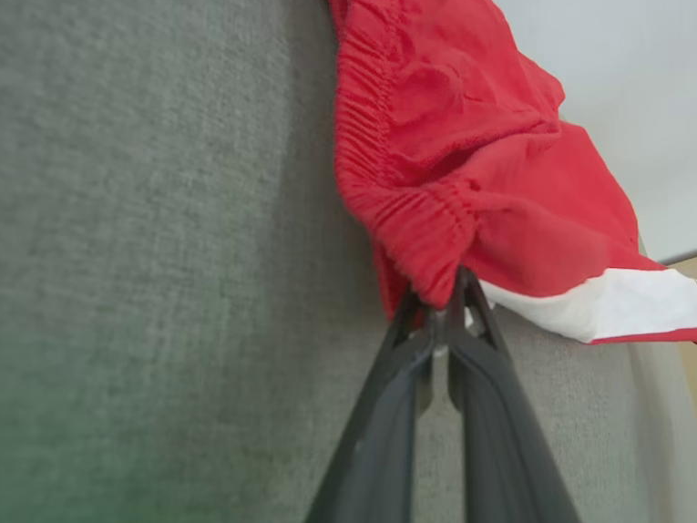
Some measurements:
Input: What is the depth value of pixel [342, 380]?
Output: around 124mm
Input: In three-dimensional space, how far apart are pixel [90, 105] and pixel [42, 156]?
Output: around 13mm
Input: Tell me how far into the scene pixel [42, 156] sits, measured from the camera.
Output: around 79mm
Input: distance camera pixel [197, 507]
Output: around 91mm
Input: Tell me the distance from the viewpoint to pixel [107, 299].
Output: around 83mm
Input: Looking at this photo, what's the depth of pixel [272, 309]?
Output: around 109mm
Input: Estimate how far from the lens pixel [119, 370] is.
Output: around 83mm
